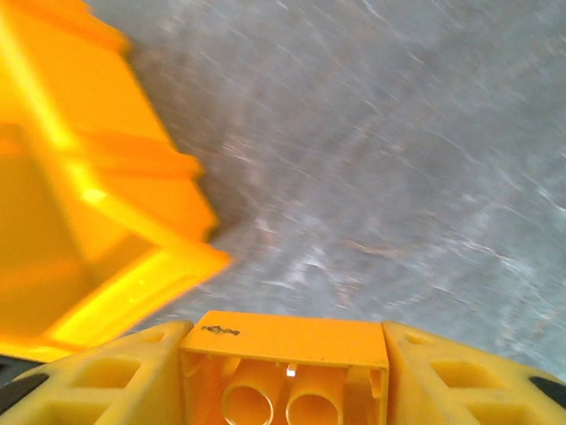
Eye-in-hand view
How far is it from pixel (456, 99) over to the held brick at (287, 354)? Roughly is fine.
0.13 m
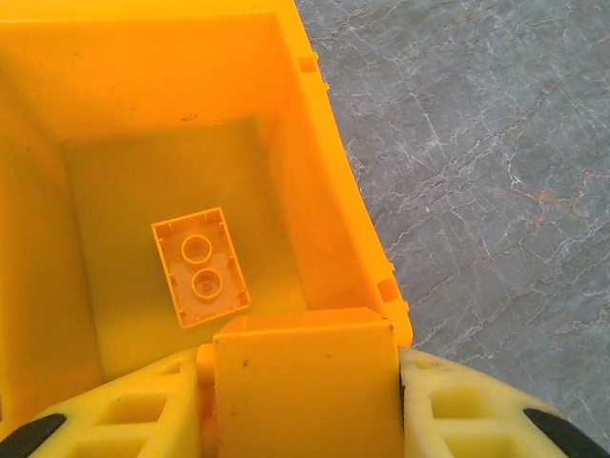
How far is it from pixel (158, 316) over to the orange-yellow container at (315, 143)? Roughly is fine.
0.11 m
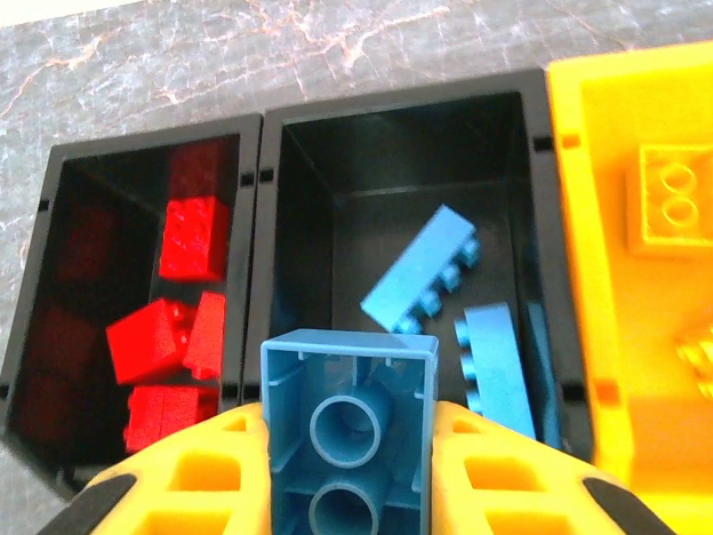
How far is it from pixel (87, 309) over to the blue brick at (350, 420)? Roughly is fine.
0.21 m
